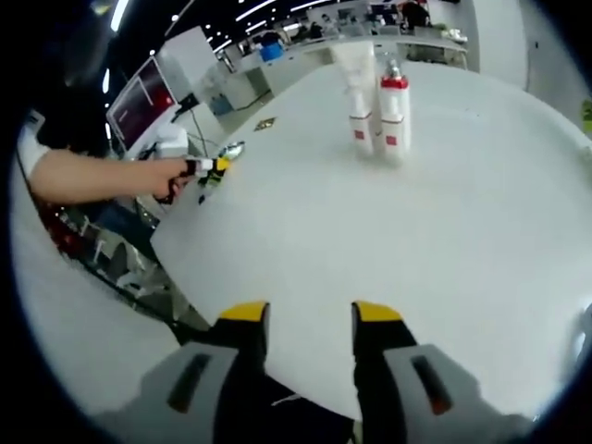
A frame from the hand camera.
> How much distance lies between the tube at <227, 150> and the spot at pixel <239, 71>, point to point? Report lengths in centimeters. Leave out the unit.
349.2
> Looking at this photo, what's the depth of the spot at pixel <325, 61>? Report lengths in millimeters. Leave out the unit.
2209
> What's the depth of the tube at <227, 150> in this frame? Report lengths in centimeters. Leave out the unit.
44.8
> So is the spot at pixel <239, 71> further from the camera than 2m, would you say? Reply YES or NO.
YES.
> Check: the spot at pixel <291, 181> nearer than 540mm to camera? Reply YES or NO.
YES.
